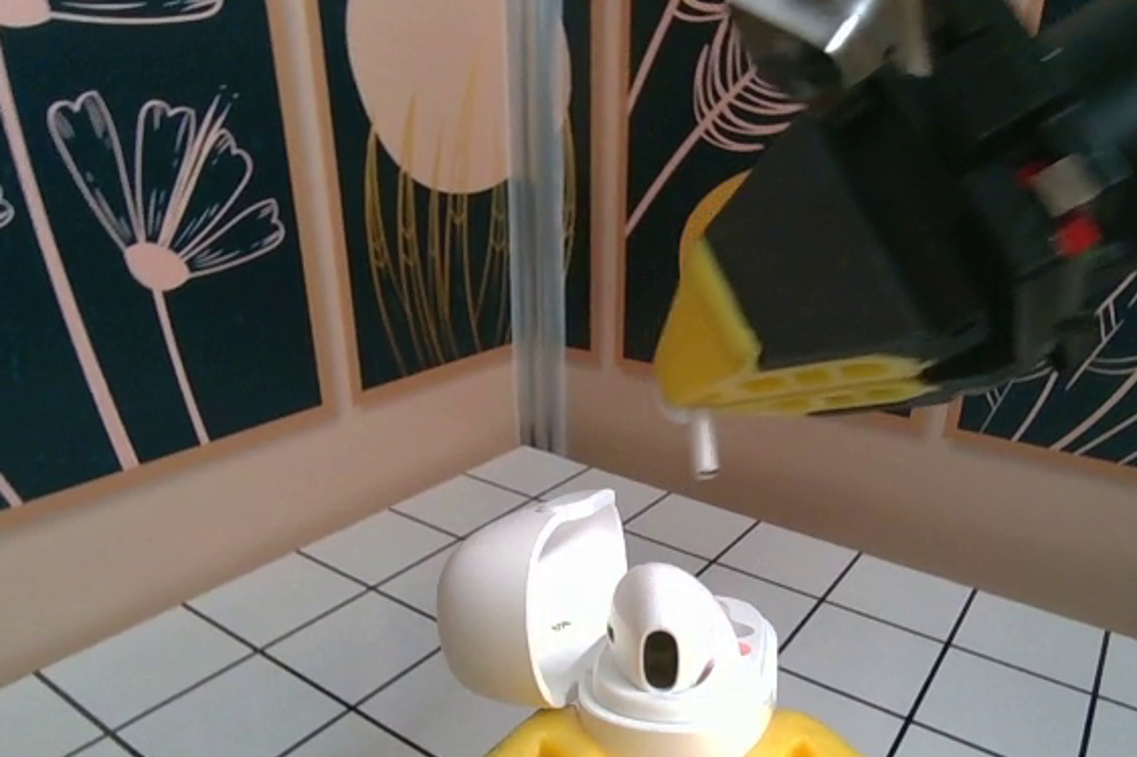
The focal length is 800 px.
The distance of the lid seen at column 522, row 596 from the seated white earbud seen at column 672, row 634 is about 1.6 cm.
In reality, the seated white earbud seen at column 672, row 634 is 1.2 cm wide.
